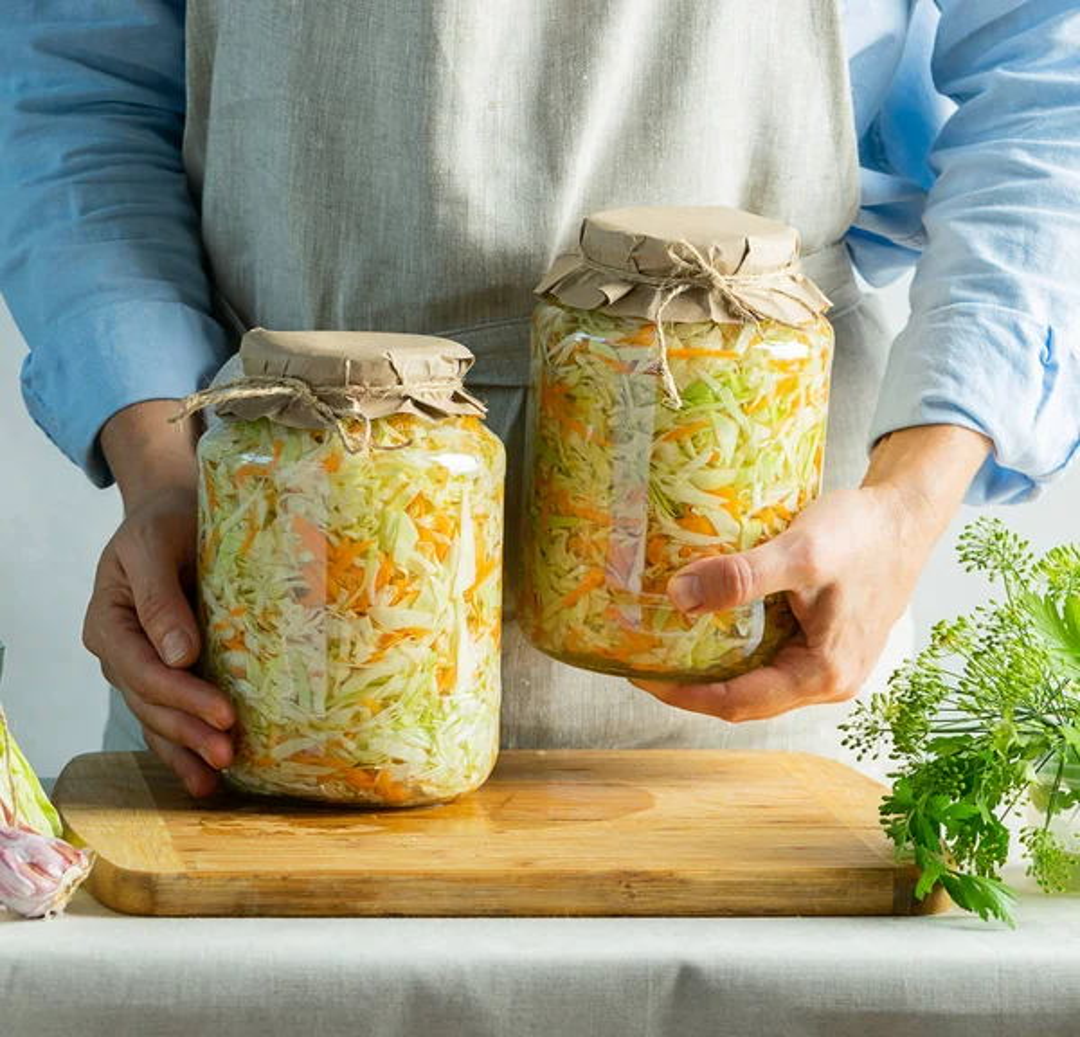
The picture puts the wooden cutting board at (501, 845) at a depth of 1040 millimeters.
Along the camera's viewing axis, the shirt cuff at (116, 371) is 1163 millimeters out.
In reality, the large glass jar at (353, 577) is 121 millimeters wide.
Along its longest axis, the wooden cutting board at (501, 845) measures 330 millimeters.
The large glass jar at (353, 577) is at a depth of 1024 millimeters.
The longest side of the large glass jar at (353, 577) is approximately 188 millimeters.
